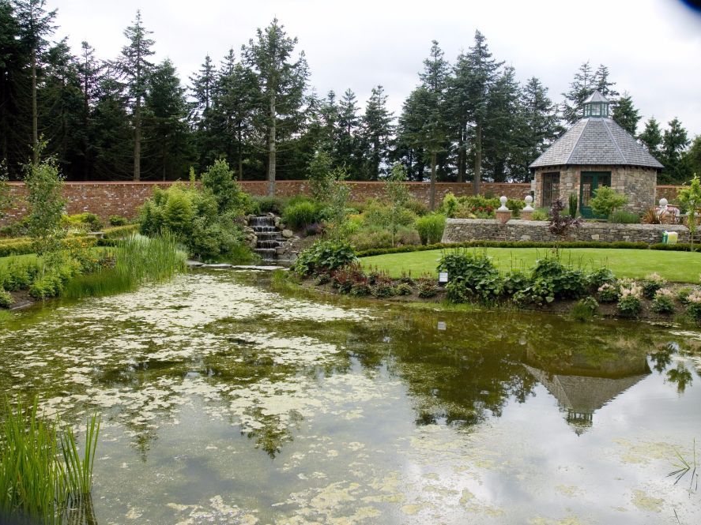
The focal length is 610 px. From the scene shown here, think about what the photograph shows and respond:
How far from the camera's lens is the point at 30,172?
14.1m

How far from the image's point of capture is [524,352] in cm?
794

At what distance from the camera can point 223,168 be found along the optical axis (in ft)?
74.4

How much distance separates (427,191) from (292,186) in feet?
22.8

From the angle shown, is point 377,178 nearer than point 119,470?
No

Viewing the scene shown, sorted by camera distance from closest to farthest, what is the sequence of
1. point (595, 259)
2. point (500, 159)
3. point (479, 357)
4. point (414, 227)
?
point (479, 357) → point (595, 259) → point (414, 227) → point (500, 159)

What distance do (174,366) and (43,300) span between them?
5.80 m

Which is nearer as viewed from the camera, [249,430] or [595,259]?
[249,430]

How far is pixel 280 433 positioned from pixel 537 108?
37.4m

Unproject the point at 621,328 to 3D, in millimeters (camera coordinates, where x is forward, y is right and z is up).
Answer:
(9500, 4241, -1038)

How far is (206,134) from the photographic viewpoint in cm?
3478

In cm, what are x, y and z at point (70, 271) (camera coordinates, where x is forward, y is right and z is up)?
(1267, -574, -18)

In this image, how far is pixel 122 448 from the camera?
4741 mm

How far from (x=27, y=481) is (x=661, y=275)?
11.3m

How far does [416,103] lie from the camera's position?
32.9 metres

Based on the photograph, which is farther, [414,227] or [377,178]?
[377,178]

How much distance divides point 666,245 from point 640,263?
2.90 meters

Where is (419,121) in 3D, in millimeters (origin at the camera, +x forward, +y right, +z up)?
(32624, 3674, 7553)

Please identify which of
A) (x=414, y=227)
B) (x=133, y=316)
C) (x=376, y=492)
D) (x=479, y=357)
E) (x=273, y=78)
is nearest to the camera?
(x=376, y=492)

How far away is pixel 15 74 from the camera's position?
1131 inches

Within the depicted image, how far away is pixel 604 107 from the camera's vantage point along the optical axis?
2600 centimetres

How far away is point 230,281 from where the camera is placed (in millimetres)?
14556

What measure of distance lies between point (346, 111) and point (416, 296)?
28.1 m
